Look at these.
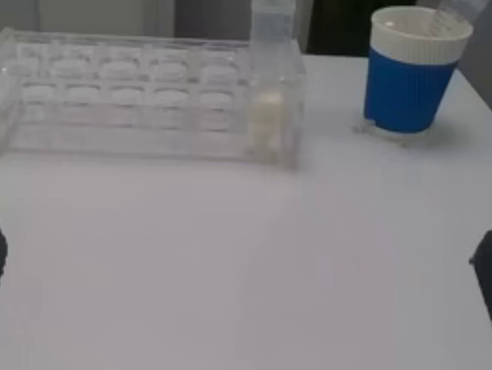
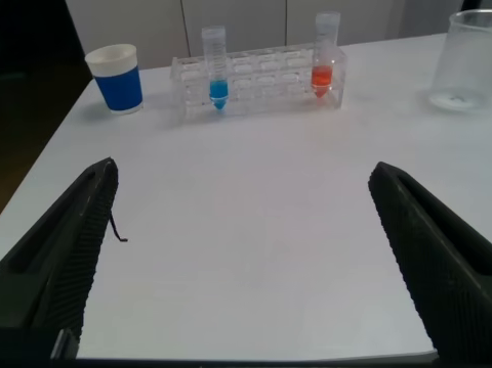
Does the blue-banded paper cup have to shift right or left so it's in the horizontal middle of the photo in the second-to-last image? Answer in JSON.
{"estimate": "left"}
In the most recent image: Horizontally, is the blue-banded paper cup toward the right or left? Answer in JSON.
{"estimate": "left"}
